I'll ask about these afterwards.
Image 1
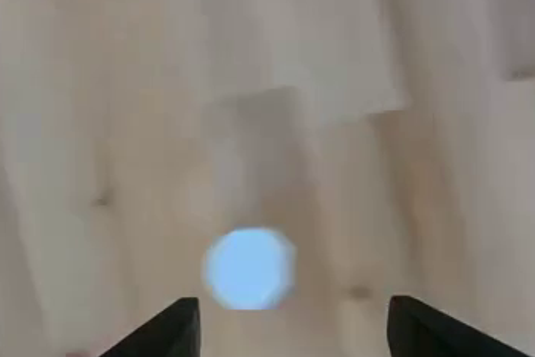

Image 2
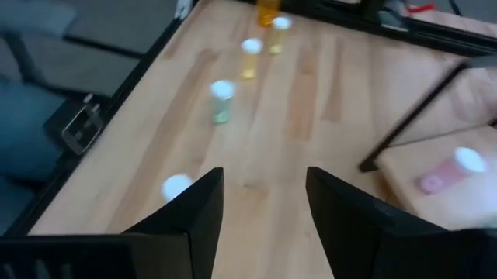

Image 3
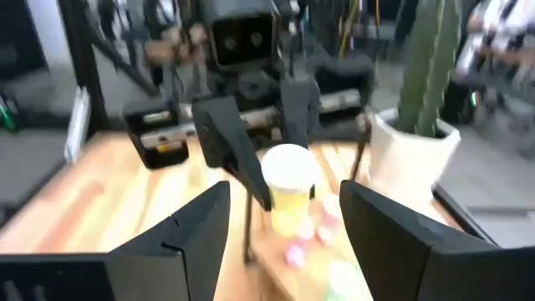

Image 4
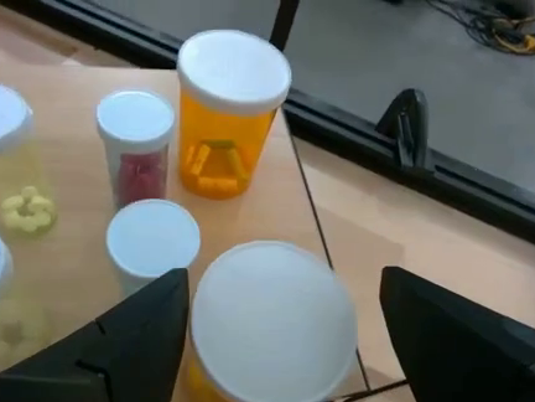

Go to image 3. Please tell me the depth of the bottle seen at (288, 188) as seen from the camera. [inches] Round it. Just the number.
5

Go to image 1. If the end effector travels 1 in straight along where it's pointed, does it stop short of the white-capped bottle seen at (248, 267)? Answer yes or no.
Yes.

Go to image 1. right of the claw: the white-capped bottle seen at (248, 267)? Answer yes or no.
No.

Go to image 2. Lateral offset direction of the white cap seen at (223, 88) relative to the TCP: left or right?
left

